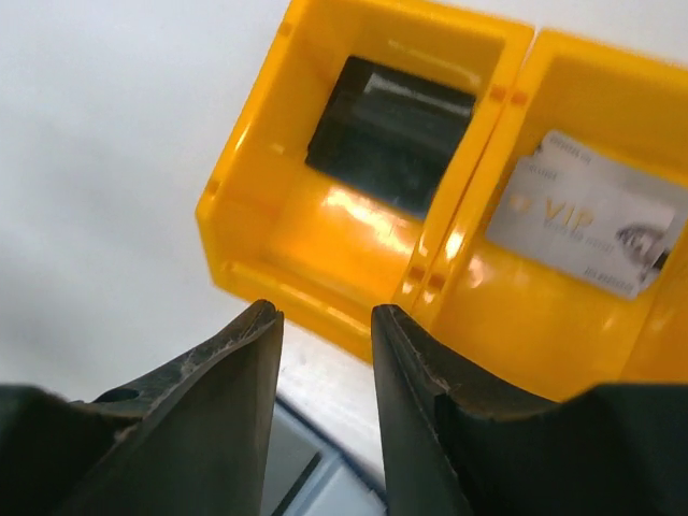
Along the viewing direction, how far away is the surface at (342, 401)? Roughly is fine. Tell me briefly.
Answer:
From where the picture was taken, the surface at (342, 401) is about 289 millimeters away.
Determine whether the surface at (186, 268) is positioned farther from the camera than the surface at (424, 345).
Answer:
Yes
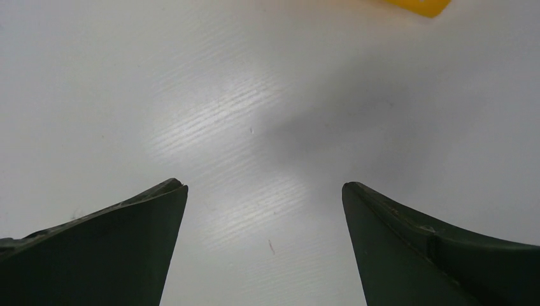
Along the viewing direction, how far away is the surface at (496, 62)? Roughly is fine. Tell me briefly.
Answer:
From where the picture was taken, the surface at (496, 62) is about 212 millimeters away.
